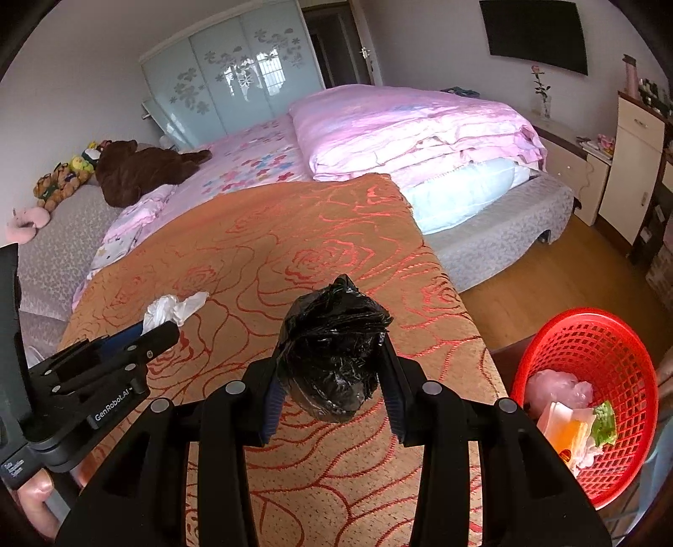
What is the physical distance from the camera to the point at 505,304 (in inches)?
30.58

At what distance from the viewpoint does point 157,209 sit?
3.150ft

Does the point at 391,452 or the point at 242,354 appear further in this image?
the point at 242,354

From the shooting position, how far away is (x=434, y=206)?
0.68 metres

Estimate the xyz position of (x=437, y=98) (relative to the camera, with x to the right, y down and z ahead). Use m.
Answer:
(0.409, -0.711, 0.792)

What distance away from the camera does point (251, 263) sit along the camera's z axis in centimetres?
26.5

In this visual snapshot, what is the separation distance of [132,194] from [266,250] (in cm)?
137.0

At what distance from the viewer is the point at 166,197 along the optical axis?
1.06m

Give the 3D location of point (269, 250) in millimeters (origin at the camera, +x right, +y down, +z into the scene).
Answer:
(-69, -28, 272)

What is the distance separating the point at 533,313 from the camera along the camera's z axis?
28.13 inches

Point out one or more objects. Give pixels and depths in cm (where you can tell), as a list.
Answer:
- red mesh basket [589,337]
- balled-up black plastic bag [332,349]: 10.2 cm
- brown plush toy [139,166]: 109.1 cm
- pink duvet [412,126]: 58.9 cm
- bedspread [295,253]: 25.9 cm

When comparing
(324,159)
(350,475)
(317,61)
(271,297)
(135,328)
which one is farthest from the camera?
(317,61)

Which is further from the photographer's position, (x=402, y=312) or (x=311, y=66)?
(x=311, y=66)

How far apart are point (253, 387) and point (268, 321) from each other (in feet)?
0.42

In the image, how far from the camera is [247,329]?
20.3cm

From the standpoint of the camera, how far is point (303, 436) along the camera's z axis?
0.14 meters

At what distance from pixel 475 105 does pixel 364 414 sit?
0.95 m

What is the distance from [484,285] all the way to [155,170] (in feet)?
5.76
